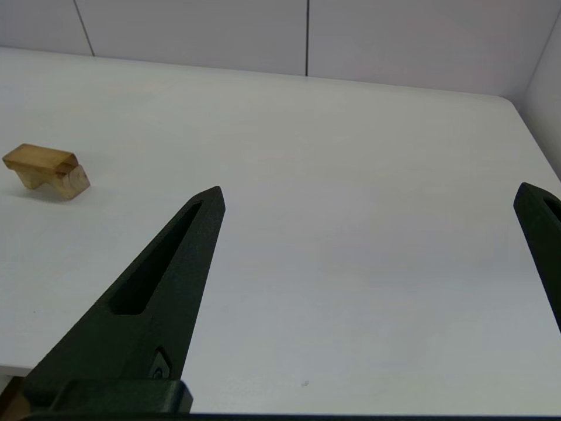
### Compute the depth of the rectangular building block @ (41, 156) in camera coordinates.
377 mm

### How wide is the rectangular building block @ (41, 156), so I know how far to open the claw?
40 mm

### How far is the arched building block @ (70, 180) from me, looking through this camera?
382 mm

